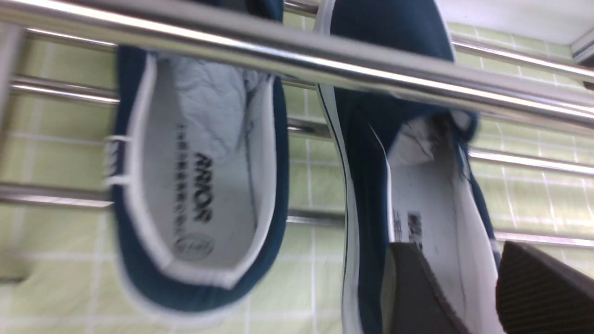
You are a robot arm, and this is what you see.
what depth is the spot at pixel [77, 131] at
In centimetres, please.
29.0
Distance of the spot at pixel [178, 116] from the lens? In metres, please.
0.207
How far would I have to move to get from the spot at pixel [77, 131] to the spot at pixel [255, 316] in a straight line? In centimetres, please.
17.6
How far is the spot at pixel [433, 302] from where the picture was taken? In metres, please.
0.088
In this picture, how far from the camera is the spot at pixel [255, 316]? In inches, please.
11.2
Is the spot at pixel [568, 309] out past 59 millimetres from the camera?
Yes.
